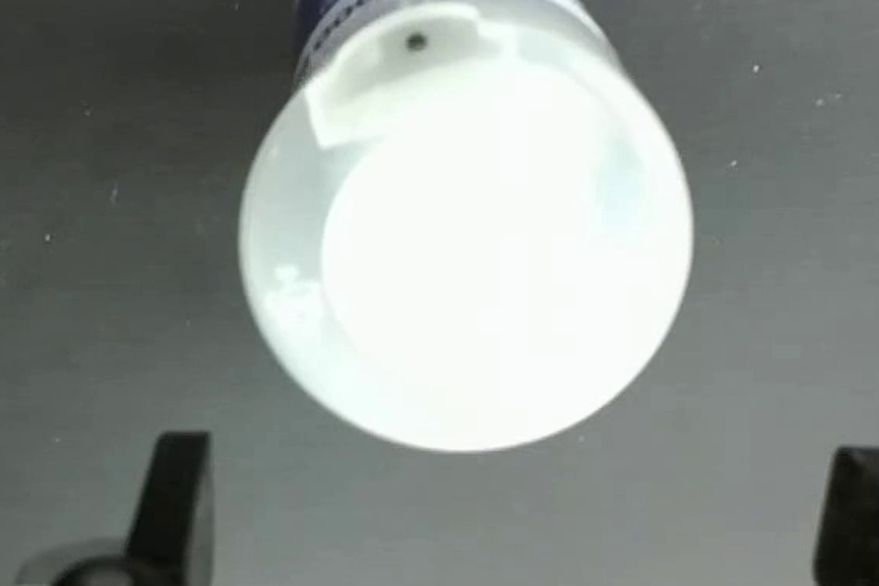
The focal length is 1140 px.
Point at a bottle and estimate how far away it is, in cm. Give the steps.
Pixel: (465, 196)
Edges: (283, 109), (687, 194)
Size in pixels = sqrt((687 - 283)^2 + (194 - 109)^2) = 413 px
Actual size ≈ 5.4 cm
Distance = focal length * actual size / size in pixels = 1140 * 5.4 / 413 = 14.9 cm
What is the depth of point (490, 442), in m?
0.162
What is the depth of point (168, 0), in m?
0.354
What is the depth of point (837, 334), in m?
0.418
